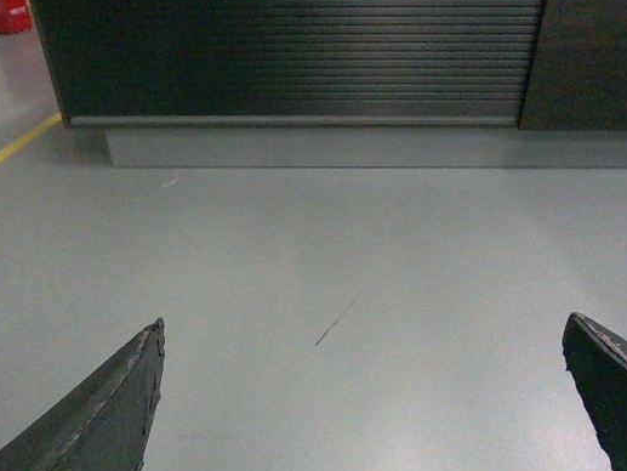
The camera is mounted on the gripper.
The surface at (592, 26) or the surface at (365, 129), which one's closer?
The surface at (592, 26).
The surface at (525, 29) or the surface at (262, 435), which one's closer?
The surface at (262, 435).
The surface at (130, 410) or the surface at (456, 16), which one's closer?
The surface at (130, 410).
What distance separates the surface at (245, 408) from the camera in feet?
About 2.6 feet.
